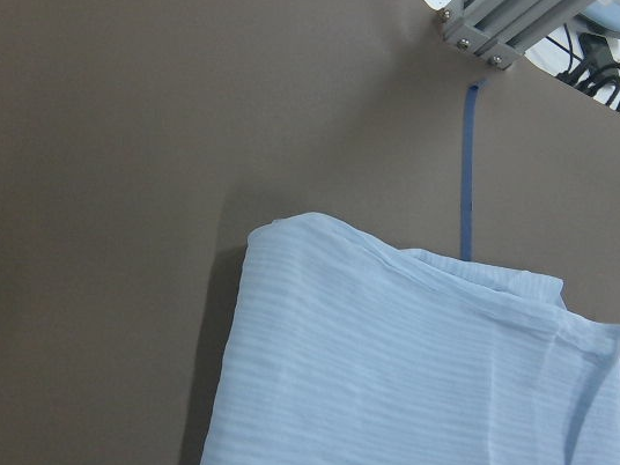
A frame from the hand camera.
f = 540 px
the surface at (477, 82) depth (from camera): 43 centimeters
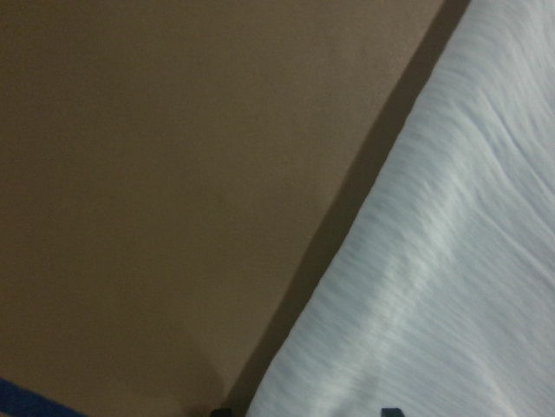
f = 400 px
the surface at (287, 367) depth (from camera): 15 centimeters
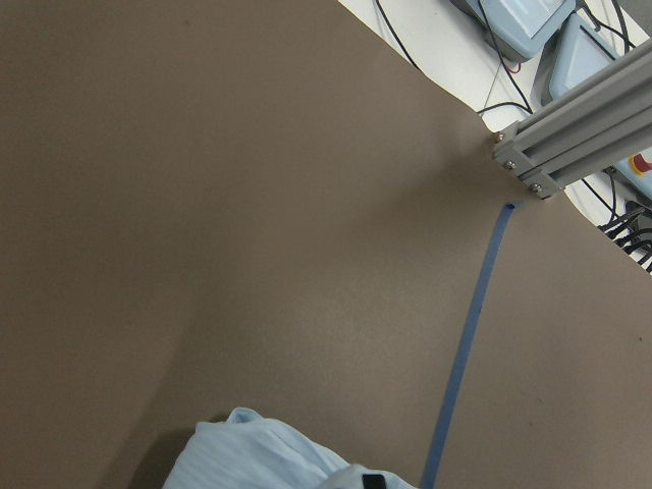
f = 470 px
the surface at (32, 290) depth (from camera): 22 centimeters
